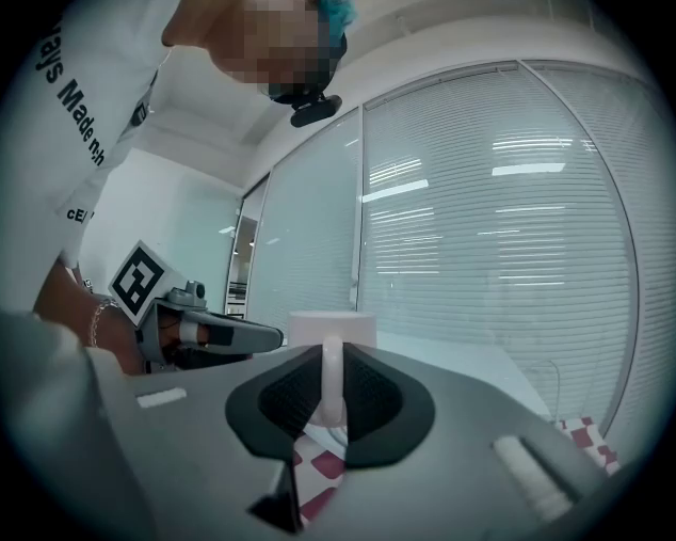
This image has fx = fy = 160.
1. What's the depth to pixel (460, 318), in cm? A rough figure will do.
Its depth is about 49 cm.
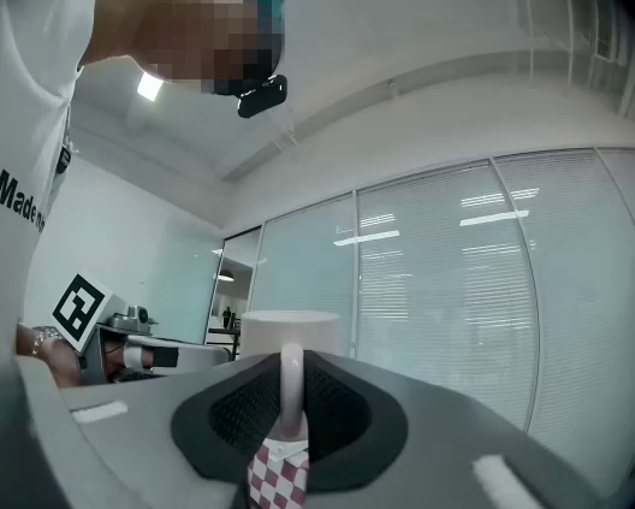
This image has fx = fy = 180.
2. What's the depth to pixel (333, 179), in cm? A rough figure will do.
Its depth is about 200 cm.
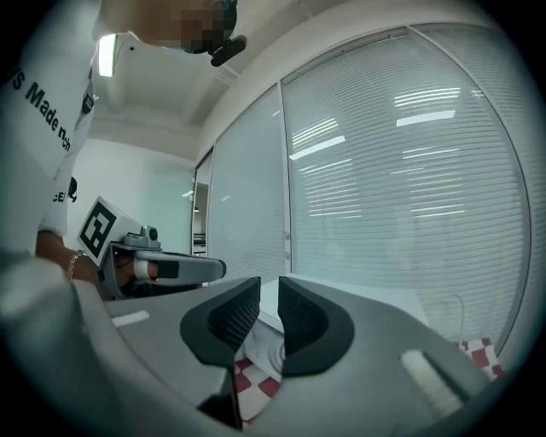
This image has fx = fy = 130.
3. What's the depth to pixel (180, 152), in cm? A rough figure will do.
Its depth is about 233 cm.
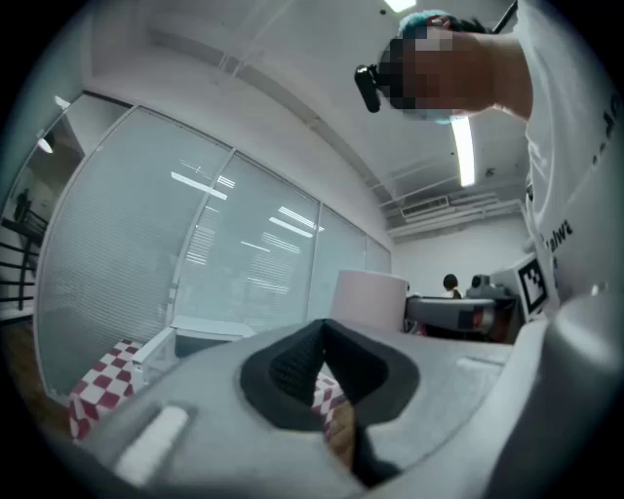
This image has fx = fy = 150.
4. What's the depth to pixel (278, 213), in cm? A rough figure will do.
Its depth is about 157 cm.
